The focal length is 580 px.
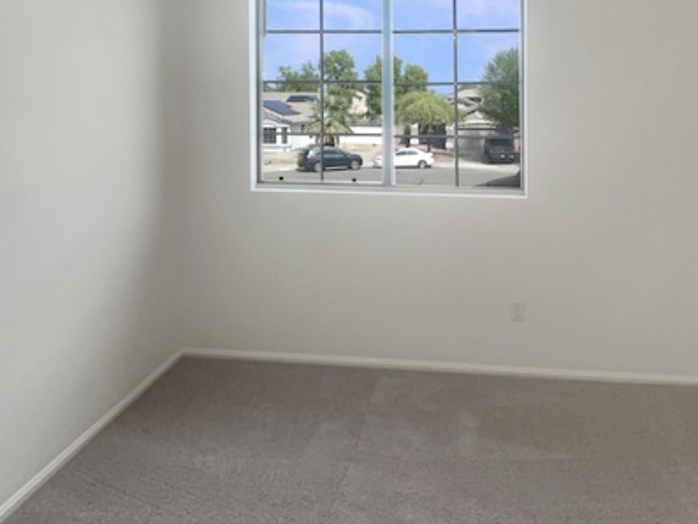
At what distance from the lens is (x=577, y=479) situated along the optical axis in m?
2.13

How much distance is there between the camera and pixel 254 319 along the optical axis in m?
3.30

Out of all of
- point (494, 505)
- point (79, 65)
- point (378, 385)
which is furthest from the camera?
point (378, 385)

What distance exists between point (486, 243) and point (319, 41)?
141 cm

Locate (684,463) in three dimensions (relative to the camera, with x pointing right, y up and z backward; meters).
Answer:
(1.29, -0.77, -2.16)

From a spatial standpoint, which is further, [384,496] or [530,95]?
[530,95]

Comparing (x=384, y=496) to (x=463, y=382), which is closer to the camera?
(x=384, y=496)

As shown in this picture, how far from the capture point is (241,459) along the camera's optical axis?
239 cm

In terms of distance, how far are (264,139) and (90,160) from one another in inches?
39.1

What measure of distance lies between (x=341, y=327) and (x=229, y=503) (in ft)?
4.04

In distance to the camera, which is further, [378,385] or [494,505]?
[378,385]

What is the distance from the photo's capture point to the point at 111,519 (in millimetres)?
2078

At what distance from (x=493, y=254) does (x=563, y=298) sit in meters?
0.42

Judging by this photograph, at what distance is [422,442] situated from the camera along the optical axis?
2435 mm

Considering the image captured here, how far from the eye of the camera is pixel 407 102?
307 centimetres

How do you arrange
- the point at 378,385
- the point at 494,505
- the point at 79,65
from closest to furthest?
the point at 494,505 < the point at 79,65 < the point at 378,385

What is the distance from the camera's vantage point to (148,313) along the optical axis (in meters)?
3.04

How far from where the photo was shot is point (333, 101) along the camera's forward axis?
316 centimetres

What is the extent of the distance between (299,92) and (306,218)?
27.4 inches

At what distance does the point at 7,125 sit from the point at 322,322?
1.72 meters

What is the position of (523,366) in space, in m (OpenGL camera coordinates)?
(0.91, -0.54, -3.01)

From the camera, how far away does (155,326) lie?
3.12 meters

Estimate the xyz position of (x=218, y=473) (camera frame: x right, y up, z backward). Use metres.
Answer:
(-0.47, -0.78, -2.30)
